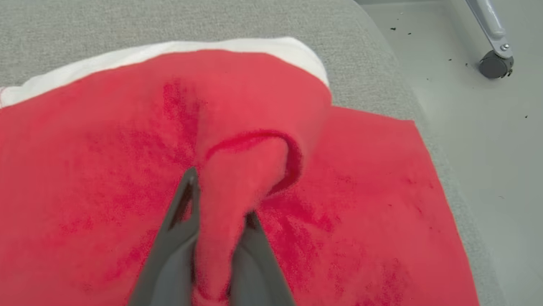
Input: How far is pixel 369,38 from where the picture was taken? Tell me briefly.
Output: 0.325 metres.
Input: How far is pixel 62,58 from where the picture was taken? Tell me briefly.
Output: 0.230 metres.
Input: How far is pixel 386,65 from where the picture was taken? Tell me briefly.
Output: 0.314 metres.
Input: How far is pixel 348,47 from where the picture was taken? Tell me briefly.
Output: 0.314 metres.
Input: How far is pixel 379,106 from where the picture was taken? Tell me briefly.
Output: 0.285 metres.
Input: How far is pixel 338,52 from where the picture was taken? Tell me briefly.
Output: 0.307 metres.
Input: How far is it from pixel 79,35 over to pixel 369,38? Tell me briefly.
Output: About 0.240 metres apart.
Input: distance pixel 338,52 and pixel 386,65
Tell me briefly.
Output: roughly 0.040 metres
